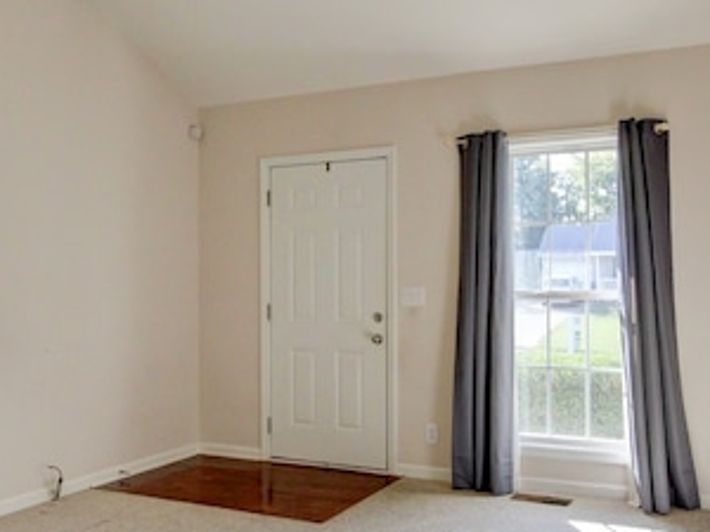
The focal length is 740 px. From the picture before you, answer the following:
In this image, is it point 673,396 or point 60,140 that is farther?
point 60,140

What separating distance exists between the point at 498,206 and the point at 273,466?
2.33 metres

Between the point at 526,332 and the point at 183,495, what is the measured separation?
7.36 ft

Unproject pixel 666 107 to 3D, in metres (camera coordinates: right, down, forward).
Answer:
(1.73, -0.87, 3.96)

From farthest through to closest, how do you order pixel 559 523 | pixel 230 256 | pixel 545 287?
1. pixel 230 256
2. pixel 545 287
3. pixel 559 523

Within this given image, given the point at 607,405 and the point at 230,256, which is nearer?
the point at 607,405

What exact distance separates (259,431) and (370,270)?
1.43 meters

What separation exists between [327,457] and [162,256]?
70.4 inches

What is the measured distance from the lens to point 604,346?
165 inches

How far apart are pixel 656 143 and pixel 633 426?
1552 millimetres

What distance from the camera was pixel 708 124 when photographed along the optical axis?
12.6 ft

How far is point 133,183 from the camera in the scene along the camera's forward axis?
504 cm

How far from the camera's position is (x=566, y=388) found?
169 inches

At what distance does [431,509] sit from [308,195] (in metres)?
2.25

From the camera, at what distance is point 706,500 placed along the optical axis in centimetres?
381

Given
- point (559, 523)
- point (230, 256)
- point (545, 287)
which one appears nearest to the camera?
point (559, 523)

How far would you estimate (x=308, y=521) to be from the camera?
153 inches

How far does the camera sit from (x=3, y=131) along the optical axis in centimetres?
420

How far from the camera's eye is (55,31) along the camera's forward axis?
14.7ft

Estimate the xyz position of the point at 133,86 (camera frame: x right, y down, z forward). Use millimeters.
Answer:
(-1429, -1178, 5048)

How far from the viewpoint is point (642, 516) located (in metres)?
3.76

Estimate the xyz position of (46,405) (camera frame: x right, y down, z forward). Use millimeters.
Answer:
(-1745, 803, 4413)
